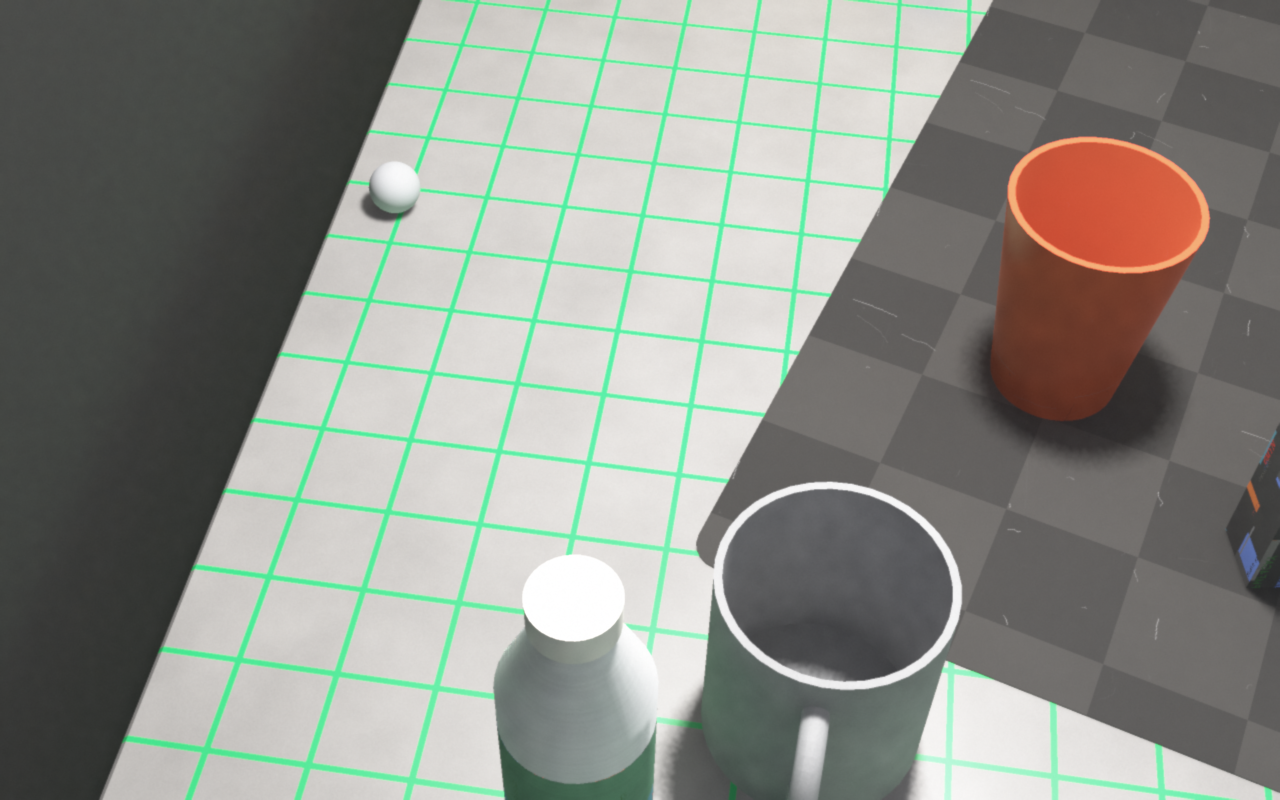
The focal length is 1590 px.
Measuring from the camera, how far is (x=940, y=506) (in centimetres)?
70.0

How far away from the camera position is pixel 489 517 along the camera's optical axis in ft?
2.275

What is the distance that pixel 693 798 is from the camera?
60.9cm

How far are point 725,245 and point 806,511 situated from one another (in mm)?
242

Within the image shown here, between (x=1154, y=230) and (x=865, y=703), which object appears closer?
(x=865, y=703)

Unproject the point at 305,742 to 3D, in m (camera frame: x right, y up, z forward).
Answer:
(-0.131, -0.134, 0.622)

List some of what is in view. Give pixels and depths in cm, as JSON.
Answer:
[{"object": "cup", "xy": [1076, 303], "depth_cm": 66.4}, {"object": "bottle", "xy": [576, 692], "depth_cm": 48.0}]

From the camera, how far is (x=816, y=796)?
53.1cm

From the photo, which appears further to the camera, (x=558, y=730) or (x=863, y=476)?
(x=863, y=476)

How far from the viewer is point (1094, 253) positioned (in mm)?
732

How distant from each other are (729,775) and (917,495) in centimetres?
16.4

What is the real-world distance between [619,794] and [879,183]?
422 millimetres

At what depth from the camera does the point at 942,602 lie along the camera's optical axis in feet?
1.889

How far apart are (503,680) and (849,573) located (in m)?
0.178

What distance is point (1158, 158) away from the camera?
688 millimetres

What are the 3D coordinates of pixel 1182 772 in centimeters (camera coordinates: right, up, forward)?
(21.1, -14.5, 62.0)

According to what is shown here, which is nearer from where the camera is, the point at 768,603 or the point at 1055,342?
the point at 768,603

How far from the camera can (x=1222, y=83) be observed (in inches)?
35.26
